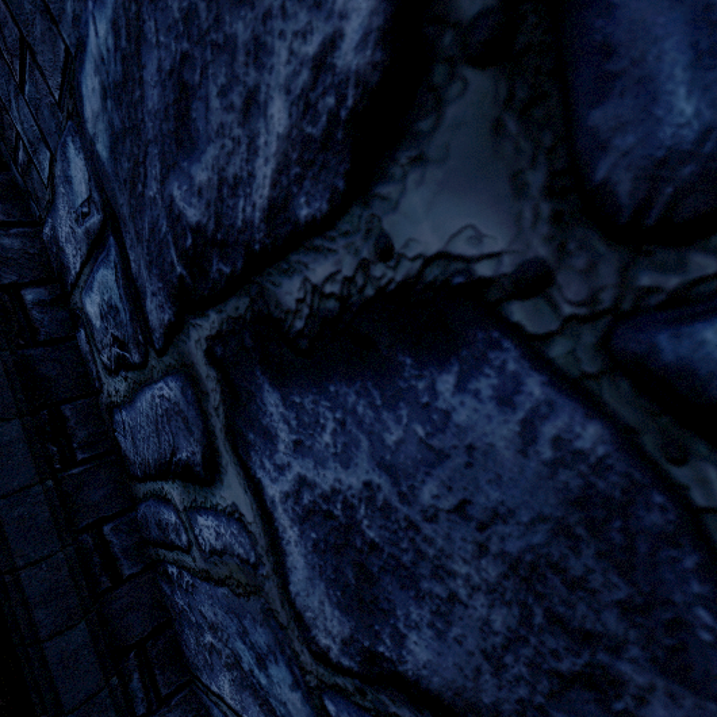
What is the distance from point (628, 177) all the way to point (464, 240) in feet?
0.38

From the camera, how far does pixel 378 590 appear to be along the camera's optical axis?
0.53m

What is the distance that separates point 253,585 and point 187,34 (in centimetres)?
87

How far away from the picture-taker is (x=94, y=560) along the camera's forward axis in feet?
4.36

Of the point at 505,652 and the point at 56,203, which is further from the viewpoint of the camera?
the point at 56,203

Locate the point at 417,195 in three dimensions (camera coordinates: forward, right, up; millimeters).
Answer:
(345, 49, 134)

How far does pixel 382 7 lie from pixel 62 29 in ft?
2.70

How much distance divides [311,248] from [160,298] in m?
0.47

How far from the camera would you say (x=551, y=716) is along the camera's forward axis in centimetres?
38

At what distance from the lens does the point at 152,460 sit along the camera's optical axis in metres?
1.12

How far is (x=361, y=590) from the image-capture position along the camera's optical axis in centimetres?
56

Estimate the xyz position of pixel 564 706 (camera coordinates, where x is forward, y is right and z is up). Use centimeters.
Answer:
(37, 18, -29)

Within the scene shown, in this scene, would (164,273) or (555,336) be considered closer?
(555,336)

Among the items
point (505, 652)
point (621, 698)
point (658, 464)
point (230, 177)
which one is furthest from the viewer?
point (230, 177)

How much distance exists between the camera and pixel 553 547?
34 centimetres

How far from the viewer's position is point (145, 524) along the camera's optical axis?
4.42ft

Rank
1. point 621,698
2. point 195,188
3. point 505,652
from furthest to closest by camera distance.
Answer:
point 195,188
point 505,652
point 621,698

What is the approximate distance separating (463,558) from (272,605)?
1.66ft

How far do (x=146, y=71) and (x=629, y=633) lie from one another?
0.86m

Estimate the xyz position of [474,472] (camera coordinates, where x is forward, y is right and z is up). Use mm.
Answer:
(376, 102, -99)

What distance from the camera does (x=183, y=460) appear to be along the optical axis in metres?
0.95

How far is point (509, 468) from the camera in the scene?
348mm

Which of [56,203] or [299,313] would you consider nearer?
[299,313]
